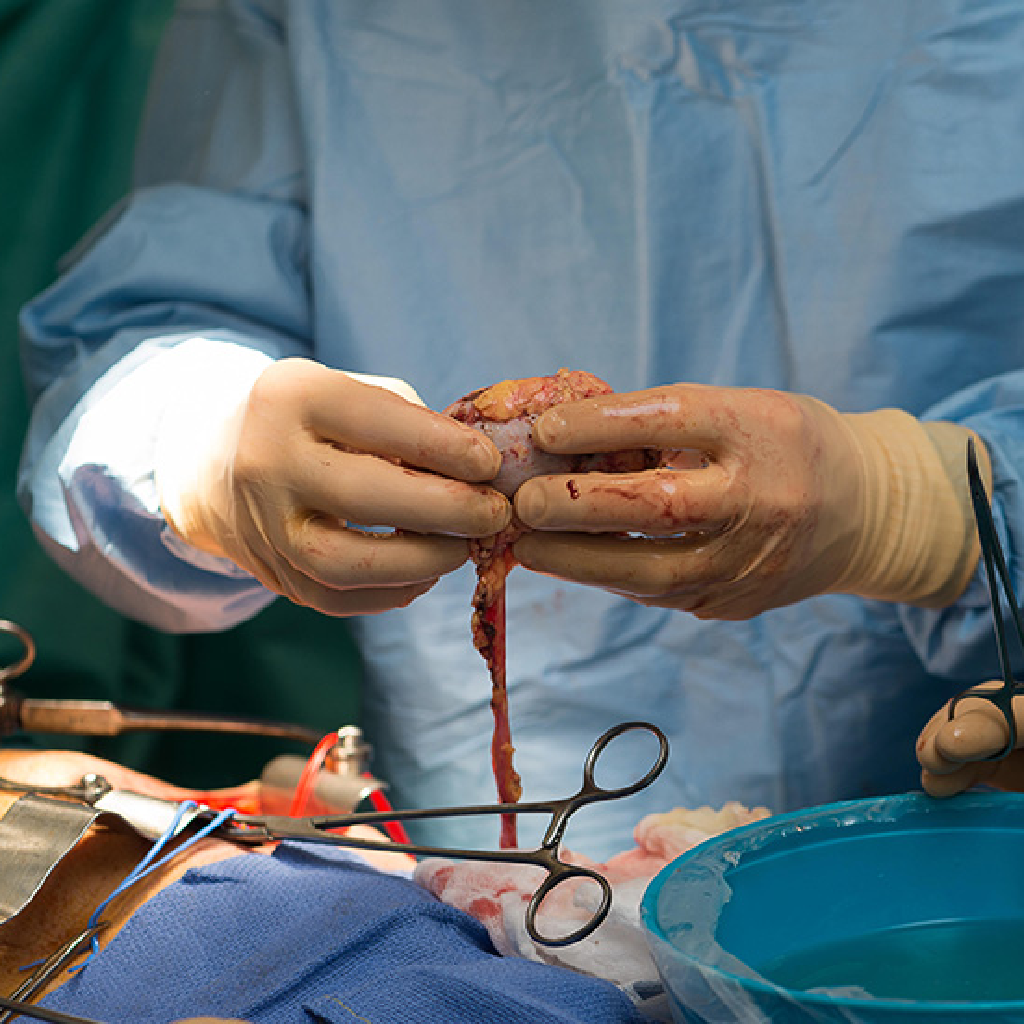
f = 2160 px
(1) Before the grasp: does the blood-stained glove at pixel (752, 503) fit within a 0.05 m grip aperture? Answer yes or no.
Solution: no
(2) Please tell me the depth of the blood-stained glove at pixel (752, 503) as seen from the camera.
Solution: 0.886 m
